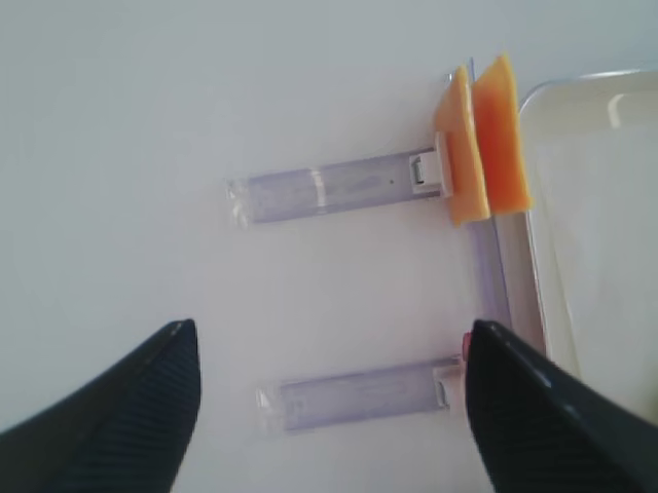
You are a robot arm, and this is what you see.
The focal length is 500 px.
Question: The point at (213, 371) — depth (metres)? Roughly is fine.
Answer: about 0.37 meters

Question: Of the point at (302, 48) and the point at (177, 357), is the latter farther from the camera? Return a boolean.
Answer: false

Question: Estimate depth: the point at (518, 354). [metres] Roughly is fine.
Answer: about 0.10 meters

Question: What distance is the point at (610, 446) from the camera at (metres)? Roughly is fine.
Answer: about 0.07 meters

Question: Quick check: how far is the point at (518, 354) from the point at (213, 371) (metres)? Roughly is fine.
Answer: about 0.31 meters

Question: In three-dimensional space, how far apart are the point at (177, 357) and the point at (410, 417) (metres)? Roughly is fine.
Answer: about 0.30 meters

